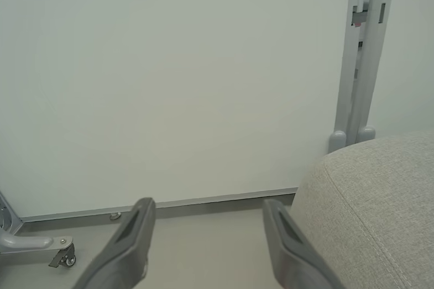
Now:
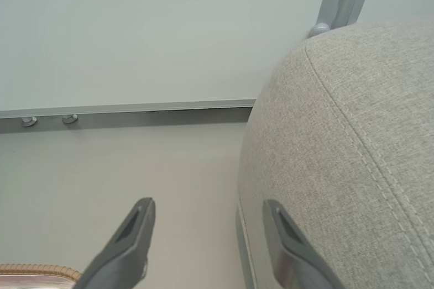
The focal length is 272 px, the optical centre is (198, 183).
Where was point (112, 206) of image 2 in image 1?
[185, 281]
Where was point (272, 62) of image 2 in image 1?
[304, 160]
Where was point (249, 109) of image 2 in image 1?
[289, 195]
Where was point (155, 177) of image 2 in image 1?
[217, 256]
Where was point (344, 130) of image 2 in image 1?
[352, 216]
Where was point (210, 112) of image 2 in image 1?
[257, 200]
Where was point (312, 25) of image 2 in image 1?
[330, 132]
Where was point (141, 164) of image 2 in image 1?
[205, 246]
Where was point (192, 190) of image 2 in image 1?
[249, 267]
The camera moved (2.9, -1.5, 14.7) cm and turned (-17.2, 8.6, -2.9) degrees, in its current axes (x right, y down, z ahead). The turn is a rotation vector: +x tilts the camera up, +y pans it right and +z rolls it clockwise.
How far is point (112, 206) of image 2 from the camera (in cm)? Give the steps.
Match in image 1: (185, 281)
Lens distortion: small
With the camera's turn undone = (185, 281) rotated by (17.2, -8.6, 2.9) degrees = (142, 195)
Parallax in x = 142 - 112 = 30 px
Pixels from centre = 142 - 198 = -56 px
Depth = (focal length × move right - pixels from centre × move ahead) / parallax = (272 × 2.9 - (-56) × 14.7) / 30 = (788.8 - (-823.2)) / 30 = 1612 / 30 = 53.7 cm
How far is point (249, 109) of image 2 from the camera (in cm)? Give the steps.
Match in image 1: (289, 195)
Lens distortion: small
With the camera's turn undone = (289, 195) rotated by (17.2, -8.6, 2.9) degrees = (249, 116)
Parallax in y = 116 - 109 = 7 px, too small to triangulate
Depth ≈ 71.9 cm
